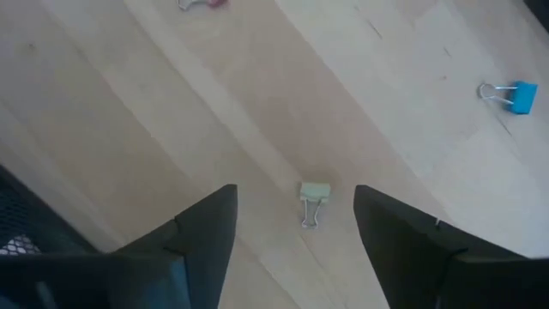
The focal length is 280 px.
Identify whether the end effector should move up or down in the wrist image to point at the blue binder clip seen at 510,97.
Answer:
Up.
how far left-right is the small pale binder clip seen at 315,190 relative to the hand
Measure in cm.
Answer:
1.1 cm right.
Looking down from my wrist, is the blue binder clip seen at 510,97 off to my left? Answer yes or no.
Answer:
No.
